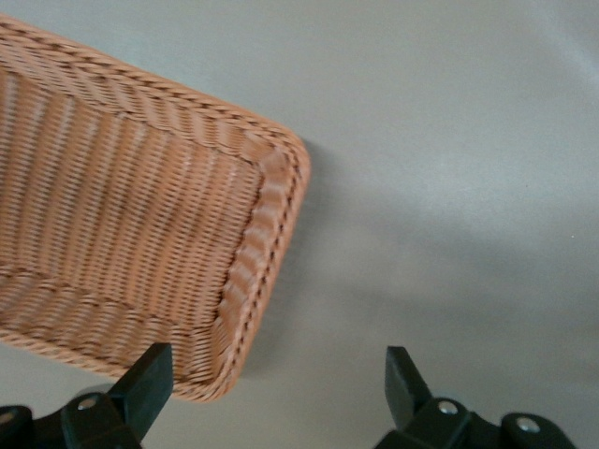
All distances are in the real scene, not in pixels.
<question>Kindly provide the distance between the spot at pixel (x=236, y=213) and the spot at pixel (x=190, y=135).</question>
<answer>7.9 cm</answer>
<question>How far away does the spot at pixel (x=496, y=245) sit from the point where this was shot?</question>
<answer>35.7 cm</answer>
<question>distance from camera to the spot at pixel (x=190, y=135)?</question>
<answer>31.1 cm</answer>
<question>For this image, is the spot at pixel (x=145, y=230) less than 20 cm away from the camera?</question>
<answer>no</answer>
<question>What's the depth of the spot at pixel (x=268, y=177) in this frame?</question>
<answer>31.6 cm</answer>
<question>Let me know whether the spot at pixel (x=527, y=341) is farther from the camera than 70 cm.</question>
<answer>no</answer>
